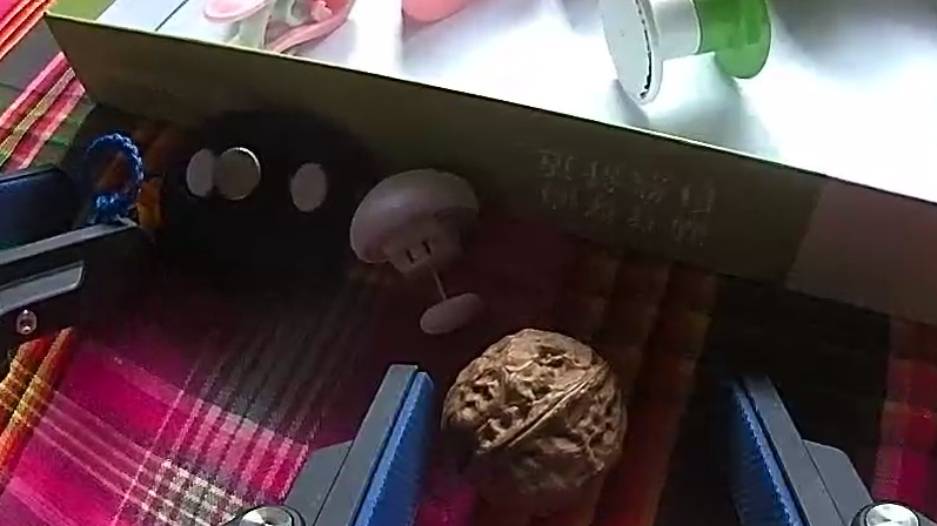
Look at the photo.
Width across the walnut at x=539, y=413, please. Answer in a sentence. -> Width-wise, the walnut at x=539, y=413 comes in at 2.8 cm.
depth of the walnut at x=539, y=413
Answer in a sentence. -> The estimated depth of the walnut at x=539, y=413 from the camera is 10.3 cm.
